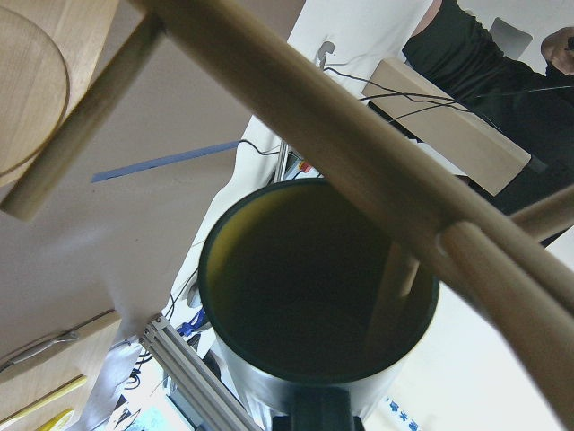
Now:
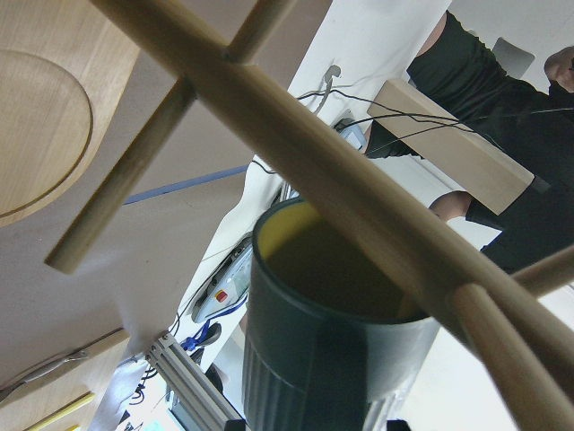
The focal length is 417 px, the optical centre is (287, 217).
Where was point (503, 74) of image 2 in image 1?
[500, 54]
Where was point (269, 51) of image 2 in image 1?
[257, 17]
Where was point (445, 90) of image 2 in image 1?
[442, 70]
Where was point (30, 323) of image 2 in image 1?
[15, 302]
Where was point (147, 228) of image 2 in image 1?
[134, 204]
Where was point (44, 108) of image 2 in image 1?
[15, 66]
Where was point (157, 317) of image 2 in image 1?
[149, 299]
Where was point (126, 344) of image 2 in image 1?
[117, 326]
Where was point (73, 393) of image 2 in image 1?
[65, 376]
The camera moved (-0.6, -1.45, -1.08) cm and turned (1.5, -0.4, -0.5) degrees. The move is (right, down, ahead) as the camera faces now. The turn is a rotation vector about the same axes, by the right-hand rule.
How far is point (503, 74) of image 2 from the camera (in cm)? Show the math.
Match in image 1: (500, 54)
Lens distortion: small
Without the rotation = (500, 54) rotated by (-1.5, 0.4, 0.5) degrees = (503, 68)
Shift in y = 68 - 74 = -6 px, too small to triangulate
Estimated depth ~ 131.2 cm
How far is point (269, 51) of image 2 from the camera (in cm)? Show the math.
Match in image 1: (257, 17)
Lens distortion: small
Without the rotation = (257, 17) rotated by (-1.5, 0.4, 0.5) degrees = (262, 30)
Shift in y = 30 - 51 = -21 px
Pixels from centre = 30 - 217 = -187 px
Depth = (focal length * move down - pixels from centre * move ahead) / shift = (417 * (-1.45) - (-187) * (-1.08)) / (-21) = (-604.65 - 201.96) / (-21) = -806.61 / (-21) = 38.4 cm
